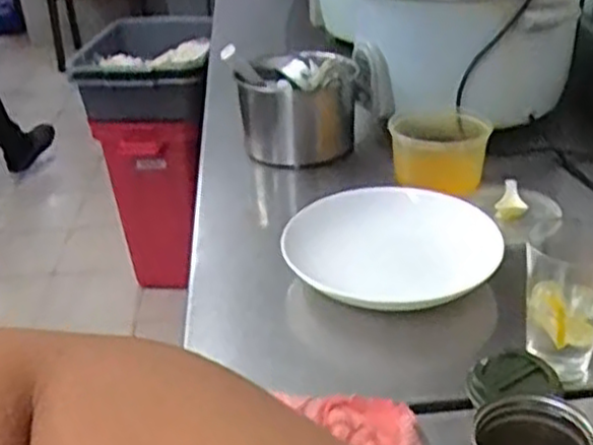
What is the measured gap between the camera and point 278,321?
881 millimetres

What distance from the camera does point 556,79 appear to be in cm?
123.8

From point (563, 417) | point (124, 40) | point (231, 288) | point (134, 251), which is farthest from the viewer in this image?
point (134, 251)

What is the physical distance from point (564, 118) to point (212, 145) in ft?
2.034

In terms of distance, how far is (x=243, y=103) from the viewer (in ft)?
4.000

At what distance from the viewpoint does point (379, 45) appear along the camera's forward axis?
123.4cm

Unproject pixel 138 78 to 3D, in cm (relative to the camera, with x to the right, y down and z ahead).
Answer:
(-42.6, -38.8, 210.9)

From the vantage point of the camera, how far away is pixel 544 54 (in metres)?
1.187

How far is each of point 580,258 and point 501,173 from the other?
0.412 m

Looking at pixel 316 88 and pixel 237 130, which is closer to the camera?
pixel 316 88

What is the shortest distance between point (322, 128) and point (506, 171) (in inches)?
11.29

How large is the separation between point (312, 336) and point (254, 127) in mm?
478

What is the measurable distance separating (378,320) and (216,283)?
345 millimetres

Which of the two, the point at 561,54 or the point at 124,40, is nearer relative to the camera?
the point at 561,54

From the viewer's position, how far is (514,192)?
3.460ft

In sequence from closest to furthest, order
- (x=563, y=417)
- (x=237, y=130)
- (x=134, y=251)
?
(x=563, y=417), (x=237, y=130), (x=134, y=251)

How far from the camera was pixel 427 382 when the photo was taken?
85.0 centimetres

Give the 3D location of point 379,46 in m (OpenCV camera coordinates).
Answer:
(0.132, -0.282, 1.237)

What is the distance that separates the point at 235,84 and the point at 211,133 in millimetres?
106

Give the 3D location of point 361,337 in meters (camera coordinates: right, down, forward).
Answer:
(0.072, 0.126, 0.848)

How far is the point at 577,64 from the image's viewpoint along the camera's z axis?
1315 mm

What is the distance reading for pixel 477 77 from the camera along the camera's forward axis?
3.831 ft

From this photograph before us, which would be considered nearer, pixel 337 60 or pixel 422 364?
pixel 422 364
